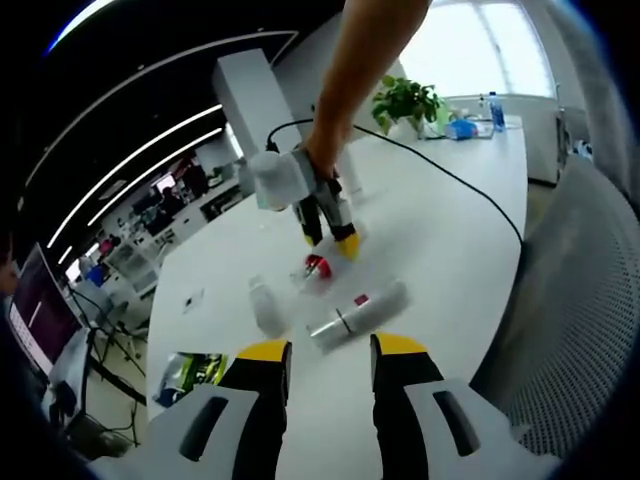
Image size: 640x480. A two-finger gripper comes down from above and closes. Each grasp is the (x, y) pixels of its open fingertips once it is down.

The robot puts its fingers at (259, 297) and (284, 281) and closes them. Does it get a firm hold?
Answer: No

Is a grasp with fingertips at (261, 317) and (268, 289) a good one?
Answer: No

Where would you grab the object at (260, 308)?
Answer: [[252, 312], [279, 296]]

